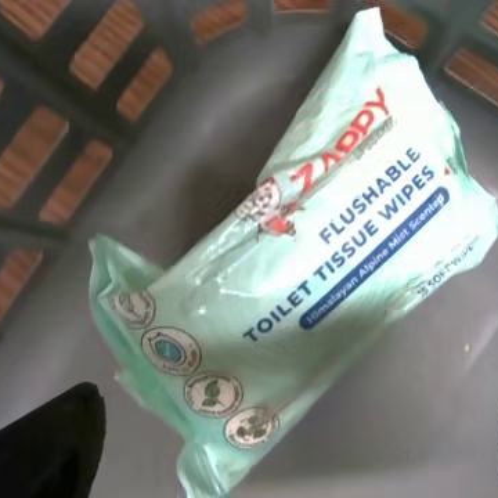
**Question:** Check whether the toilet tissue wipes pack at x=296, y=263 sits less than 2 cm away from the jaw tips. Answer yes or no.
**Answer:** No.

